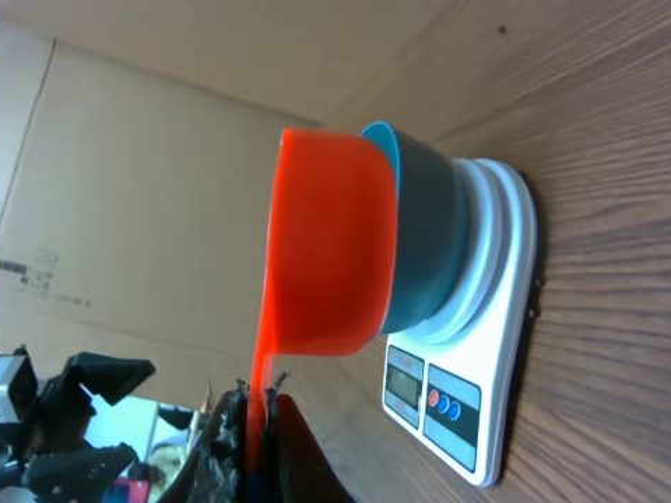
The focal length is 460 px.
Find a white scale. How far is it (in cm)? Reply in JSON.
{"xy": [450, 355], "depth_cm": 32.1}
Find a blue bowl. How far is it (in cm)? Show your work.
Location: (432, 210)
Edge pixels: (411, 138), (429, 316)
Apparent size = √((429 − 411)² + (316 − 138)²) = 179 px
True size ≈ 12.1 cm
Depth = focal length × true size ÷ apparent size = 460 × 12.1 ÷ 179 = 31.1 cm
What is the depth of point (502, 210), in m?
0.29
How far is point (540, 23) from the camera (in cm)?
34.8
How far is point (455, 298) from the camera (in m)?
0.30
